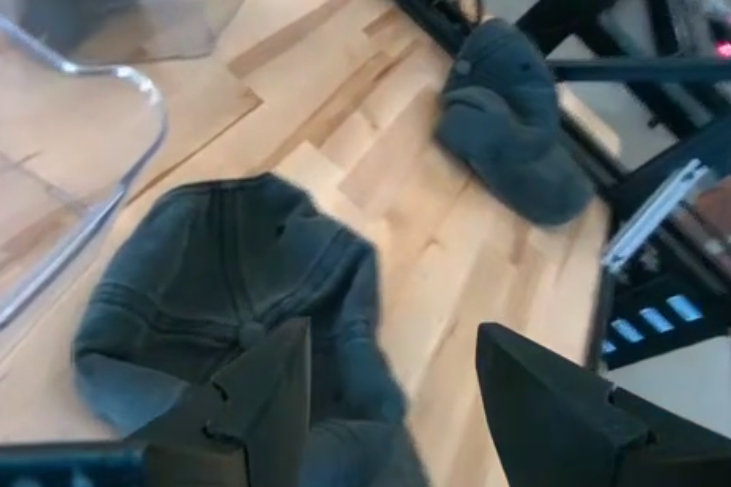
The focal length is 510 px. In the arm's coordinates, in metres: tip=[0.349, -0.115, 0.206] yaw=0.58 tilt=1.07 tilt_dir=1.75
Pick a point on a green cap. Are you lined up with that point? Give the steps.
Green cap: pixel (216, 287)
Going straight down, the gripper lands at: (134, 485)
Gap right in the image ≈ 0.020 m
Gap up in the image ≈ 0.114 m
Image right, in the arm's axes = (cos(yaw), sin(yaw)) = (cos(0.58), sin(0.58)) = (0.836, 0.548)
Image up, in the arm's axes = (-sin(yaw), cos(yaw)) = (-0.548, 0.836)
Move = gap right · image right + gap up · image up = 0.020 · (0.836, 0.548) + 0.114 · (-0.548, 0.836) = (-0.046, 0.106) m
Target = tip + move = (0.349, -0.115) + (-0.046, 0.106) = (0.303, -0.009) m
Distance to move = √((-0.046)² + 0.106²) = 0.116 m
Lined up (within 0.02 m)? 0.116 ≥ 0.02, so no
